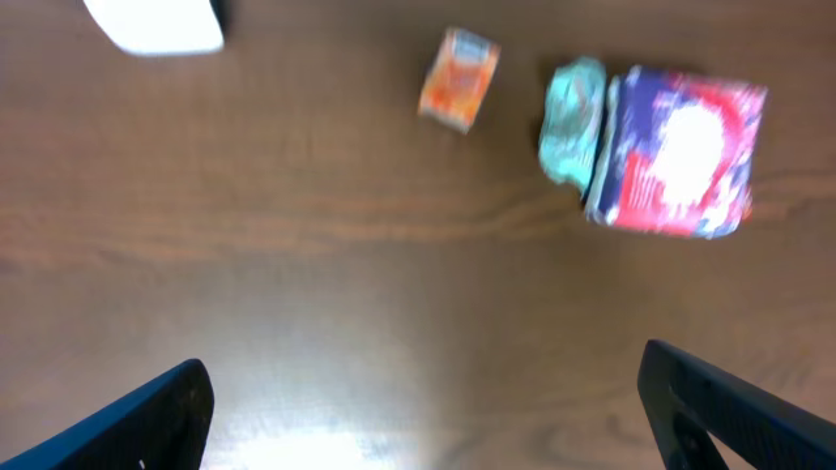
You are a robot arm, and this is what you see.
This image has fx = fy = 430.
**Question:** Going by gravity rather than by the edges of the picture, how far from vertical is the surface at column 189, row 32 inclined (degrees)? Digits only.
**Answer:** 4

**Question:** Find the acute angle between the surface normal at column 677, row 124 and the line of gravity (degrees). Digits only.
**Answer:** 10

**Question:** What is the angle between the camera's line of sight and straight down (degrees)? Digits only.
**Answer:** 9

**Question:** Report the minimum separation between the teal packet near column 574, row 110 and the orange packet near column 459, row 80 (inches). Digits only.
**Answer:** 2

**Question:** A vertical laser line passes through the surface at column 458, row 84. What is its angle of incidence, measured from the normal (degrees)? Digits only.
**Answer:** 6

